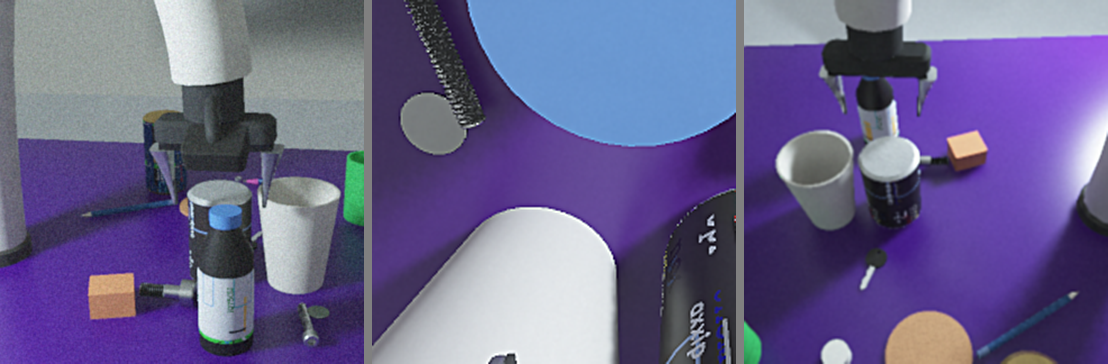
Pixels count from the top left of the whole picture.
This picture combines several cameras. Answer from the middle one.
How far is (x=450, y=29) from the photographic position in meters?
0.210

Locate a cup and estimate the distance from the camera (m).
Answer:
(450, 336), 0.162 m

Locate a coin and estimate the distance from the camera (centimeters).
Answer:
(431, 123), 22.6 centimeters

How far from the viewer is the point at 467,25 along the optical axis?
0.208 metres

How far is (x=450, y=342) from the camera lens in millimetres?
159

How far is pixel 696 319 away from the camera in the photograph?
166mm

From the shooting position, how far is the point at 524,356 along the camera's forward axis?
0.157m
